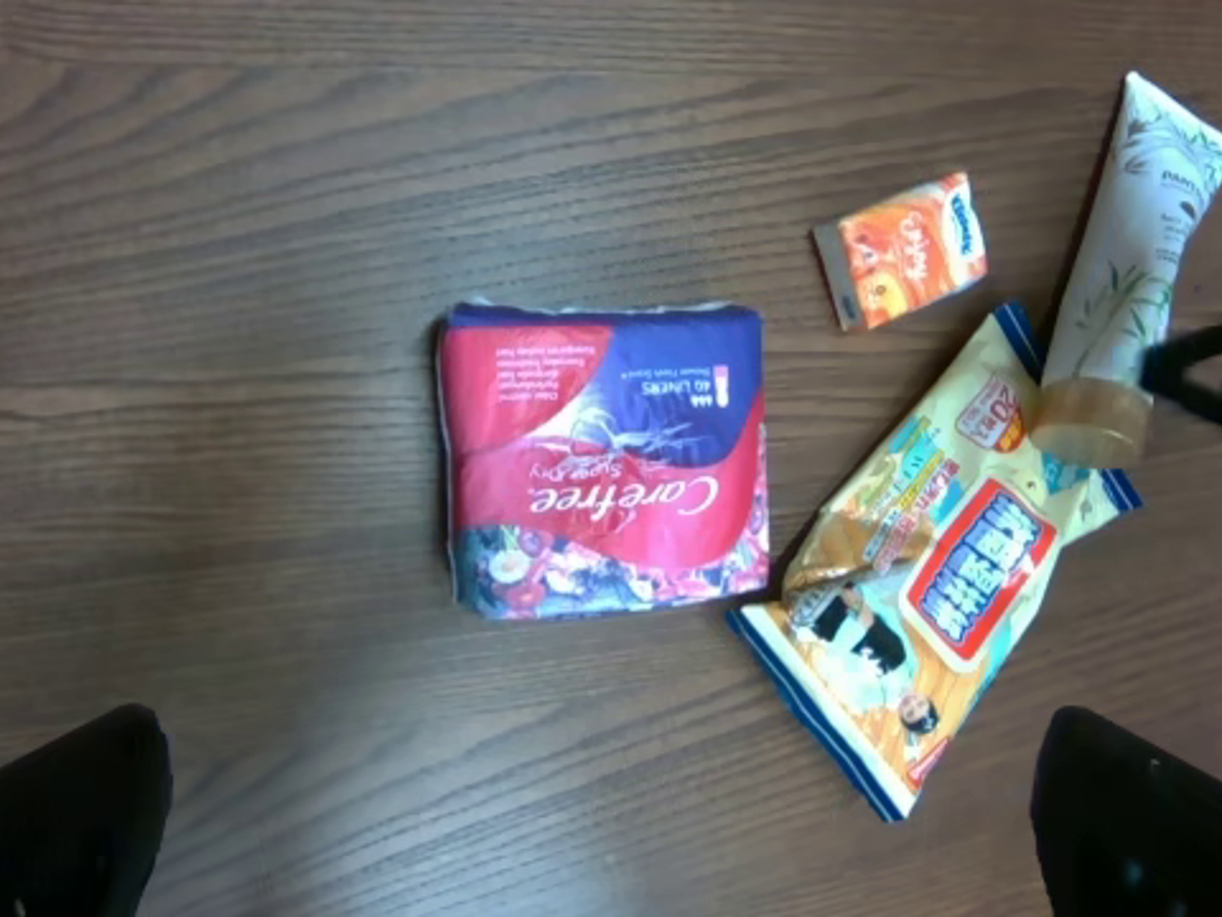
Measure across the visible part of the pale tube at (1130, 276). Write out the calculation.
Actual size ≈ 5.1 cm
Edges: (1073, 259), (1173, 289)
Size in pixels = √((1173 − 1073)² + (289 − 259)²) = 104 px
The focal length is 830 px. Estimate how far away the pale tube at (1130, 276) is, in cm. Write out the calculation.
Depth = focal length × actual size / size in pixels = 830 × 5.1 / 104 = 40.7 cm
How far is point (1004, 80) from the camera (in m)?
0.42
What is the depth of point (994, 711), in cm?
44.8
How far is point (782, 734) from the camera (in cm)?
41.5
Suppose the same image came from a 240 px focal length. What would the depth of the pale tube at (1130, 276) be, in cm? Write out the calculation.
Depth = focal length × actual size / size in pixels = 240 × 5.1 / 104 = 11.8 cm
